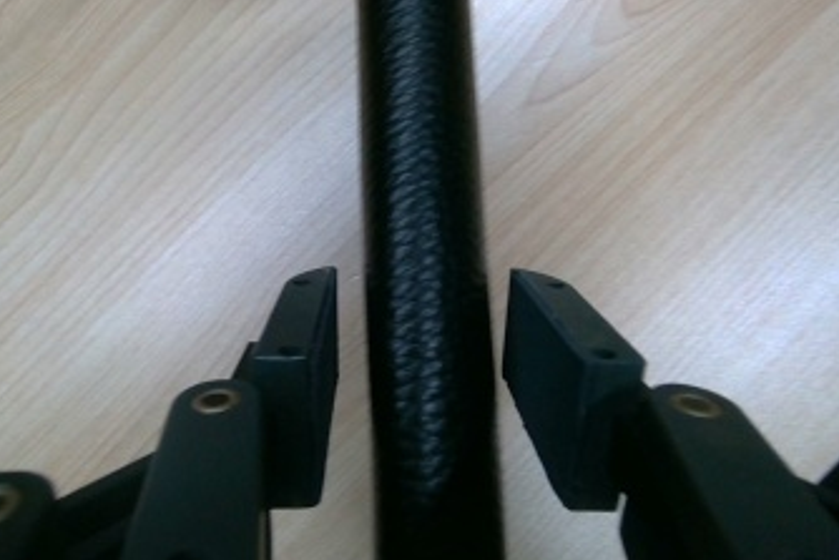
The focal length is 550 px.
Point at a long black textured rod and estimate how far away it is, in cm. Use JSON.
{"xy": [440, 543], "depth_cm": 8.2}
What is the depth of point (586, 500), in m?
0.08
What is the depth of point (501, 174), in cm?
18.3
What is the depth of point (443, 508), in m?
0.08
